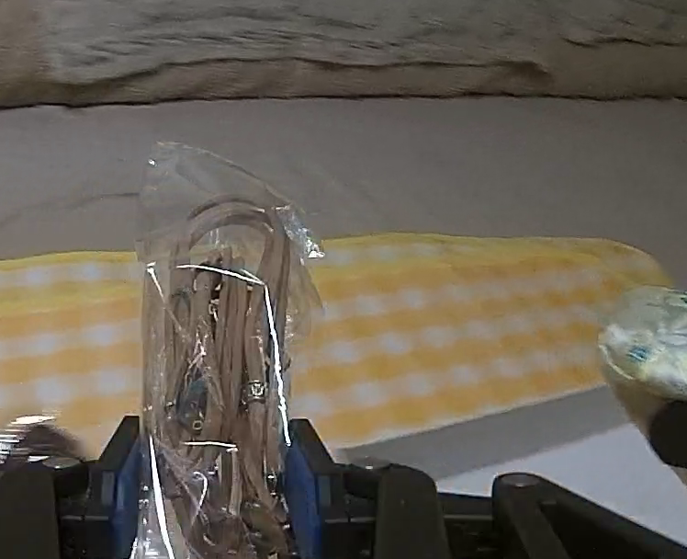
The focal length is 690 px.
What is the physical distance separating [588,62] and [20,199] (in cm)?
85.4

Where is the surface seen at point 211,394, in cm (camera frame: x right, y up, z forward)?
(-2.9, -2.6, 14.9)

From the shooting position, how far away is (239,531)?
0.452ft

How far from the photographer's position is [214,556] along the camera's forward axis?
0.450 feet

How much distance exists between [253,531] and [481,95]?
0.88 m

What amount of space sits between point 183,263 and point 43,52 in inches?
23.27

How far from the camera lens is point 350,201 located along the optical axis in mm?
624

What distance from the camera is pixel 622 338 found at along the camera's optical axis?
0.18 metres

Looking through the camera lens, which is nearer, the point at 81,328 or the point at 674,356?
the point at 674,356

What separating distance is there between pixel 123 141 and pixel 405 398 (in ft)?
1.27

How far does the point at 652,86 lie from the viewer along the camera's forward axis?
42.36 inches

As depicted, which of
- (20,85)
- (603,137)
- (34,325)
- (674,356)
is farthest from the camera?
(603,137)

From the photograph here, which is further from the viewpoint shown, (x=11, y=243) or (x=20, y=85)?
(x=20, y=85)

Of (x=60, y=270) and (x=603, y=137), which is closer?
(x=60, y=270)

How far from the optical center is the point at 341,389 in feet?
1.43

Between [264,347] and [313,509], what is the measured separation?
0.183 ft

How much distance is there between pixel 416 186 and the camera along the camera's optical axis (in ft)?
2.22

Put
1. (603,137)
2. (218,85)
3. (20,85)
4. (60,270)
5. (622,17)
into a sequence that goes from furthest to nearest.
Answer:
(622,17) → (603,137) → (218,85) → (20,85) → (60,270)

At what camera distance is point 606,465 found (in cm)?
42.8

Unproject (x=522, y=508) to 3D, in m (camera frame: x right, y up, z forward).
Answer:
(0.026, -0.032, 0.092)

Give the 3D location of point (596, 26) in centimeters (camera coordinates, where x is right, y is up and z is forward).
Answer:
(41.8, 39.4, 99.3)

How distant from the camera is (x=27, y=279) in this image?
1.460 ft

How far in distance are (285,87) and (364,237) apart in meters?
0.30
